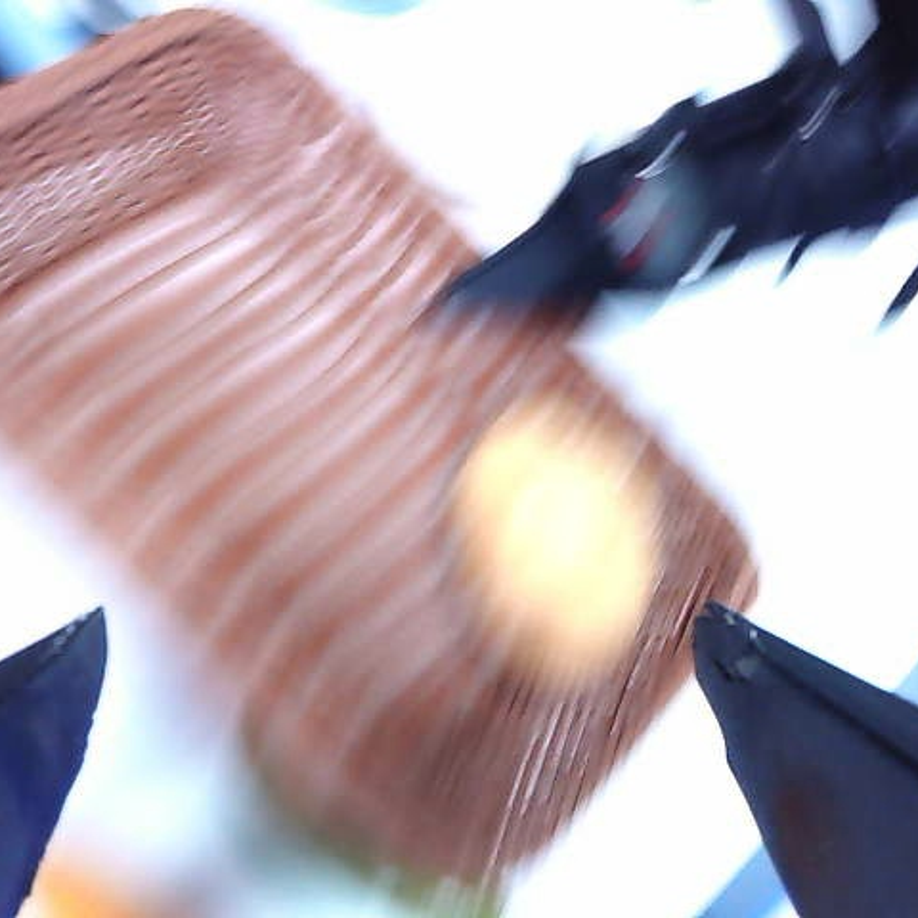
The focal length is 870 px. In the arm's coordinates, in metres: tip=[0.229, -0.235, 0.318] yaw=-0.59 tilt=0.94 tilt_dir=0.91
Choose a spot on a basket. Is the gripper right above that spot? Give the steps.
Basket: pixel (218, 419)
Where the gripper would land: (348, 875)
Error right in the image: about -0.060 m
Error up in the image: about 0.160 m
Image right, in the arm's axes = (cos(yaw), sin(yaw)) = (cos(-0.59), sin(-0.59)) = (0.831, -0.556)
Image up, in the arm's axes = (-sin(yaw), cos(yaw)) = (0.556, 0.831)
Move = error right * image right + error up * image up = -0.060 * (0.831, -0.556) + 0.160 * (0.556, 0.831) = (0.039, 0.166) m
Target = tip + move = (0.229, -0.235) + (0.039, 0.166) = (0.268, -0.069) m
Distance to move = sqrt(0.039^2 + 0.166^2) = 0.171 m
Lined up (within 0.02 m)? 0.171 >= 0.02, so no
